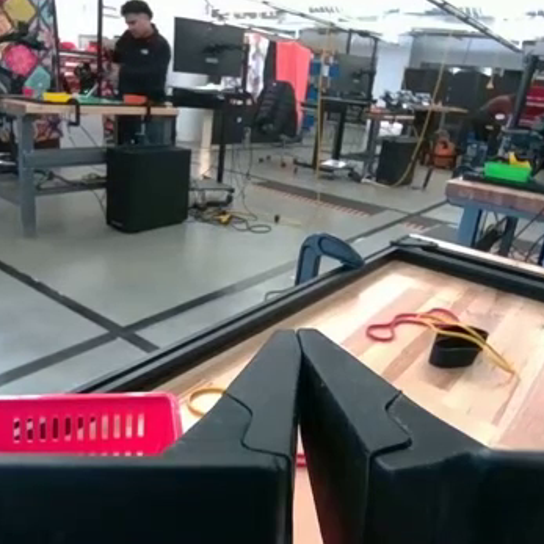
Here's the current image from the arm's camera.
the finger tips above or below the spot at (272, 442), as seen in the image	above
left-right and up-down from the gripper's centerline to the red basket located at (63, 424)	120 mm to the left / 128 mm down
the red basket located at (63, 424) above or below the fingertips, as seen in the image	below
